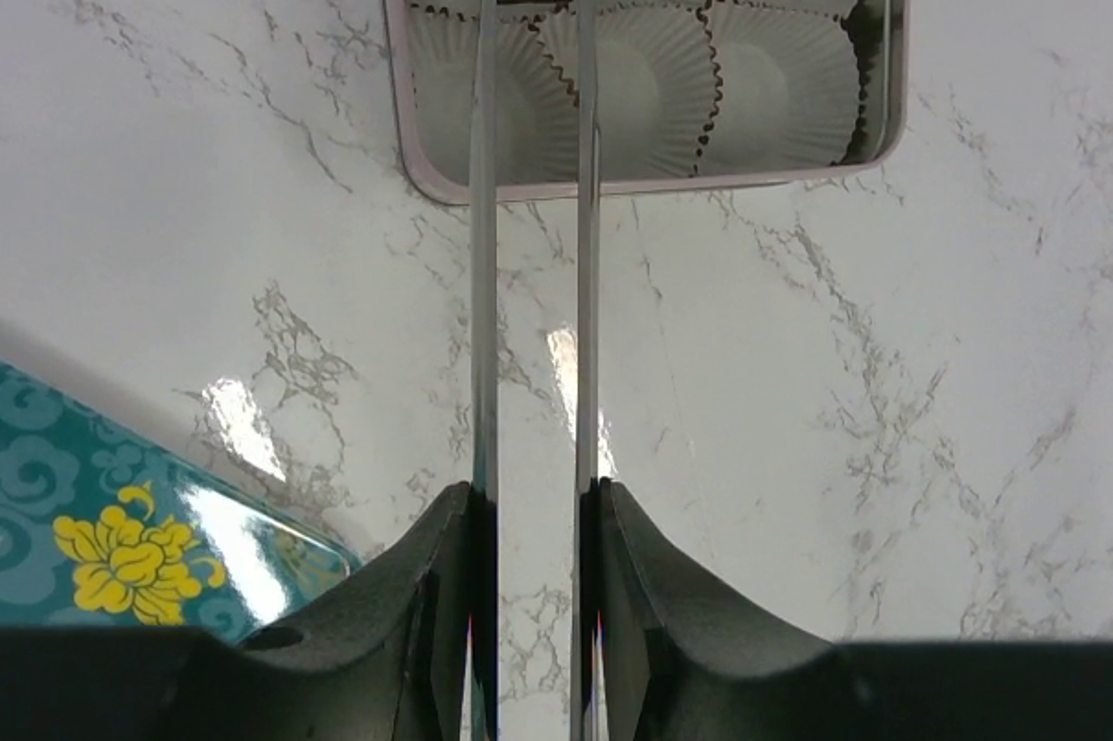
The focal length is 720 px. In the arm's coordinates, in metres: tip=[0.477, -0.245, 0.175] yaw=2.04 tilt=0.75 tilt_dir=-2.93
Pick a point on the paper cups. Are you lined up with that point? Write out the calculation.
Paper cups: at (780, 74)
Spot straight below the gripper: (450, 393)
Offset right in the picture ≈ 0.136 m
Offset up in the picture ≈ 0.129 m
Picture right, in the arm's axes = (cos(yaw), sin(yaw)) = (cos(2.04), sin(2.04)) = (-0.452, 0.892)
Picture up, in the arm's axes = (-sin(yaw), cos(yaw)) = (-0.892, -0.452)
Move = offset right * picture right + offset up * picture up = 0.136 * (-0.452, 0.892) + 0.129 * (-0.892, -0.452) = (-0.177, 0.063) m
Target = tip + move = (0.477, -0.245) + (-0.177, 0.063) = (0.300, -0.182) m
Length of the move = sqrt((-0.177)^2 + 0.063^2) = 0.188 m
Lined up (within 0.02 m)? 0.188 >= 0.02, so no
